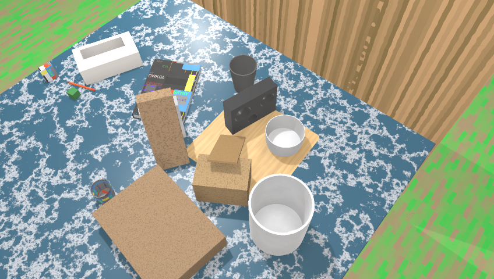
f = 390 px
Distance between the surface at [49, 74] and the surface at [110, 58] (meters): 0.196 m
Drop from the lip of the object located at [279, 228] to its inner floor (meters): 0.152 m
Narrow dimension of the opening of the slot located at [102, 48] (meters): 0.045 m
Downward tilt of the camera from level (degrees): 58 deg
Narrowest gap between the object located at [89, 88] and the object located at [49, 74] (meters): 0.039 m
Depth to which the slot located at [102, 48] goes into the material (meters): 0.039 m
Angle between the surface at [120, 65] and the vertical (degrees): 0 deg
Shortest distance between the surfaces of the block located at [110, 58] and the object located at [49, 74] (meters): 0.068 m
